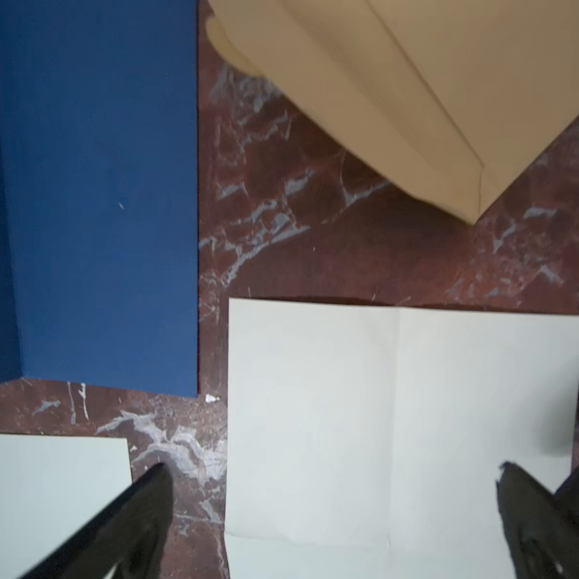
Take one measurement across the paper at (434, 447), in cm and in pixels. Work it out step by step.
Physical size ≈ 18.8 cm
Edges: (228, 438), (570, 454)
Size in the image = √((570 − 228)² + (454 − 438)²) = 342 px
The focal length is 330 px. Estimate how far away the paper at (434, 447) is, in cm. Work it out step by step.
Depth = focal length × physical size ÷ size in the image = 330 × 18.8 ÷ 342 = 18.1 cm
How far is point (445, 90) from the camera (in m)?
0.152
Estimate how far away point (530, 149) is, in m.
0.153
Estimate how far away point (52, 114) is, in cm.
17.2
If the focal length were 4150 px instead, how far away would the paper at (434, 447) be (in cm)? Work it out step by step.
Depth = focal length × physical size ÷ size in the image = 4150 × 18.8 ÷ 342 = 228.1 cm
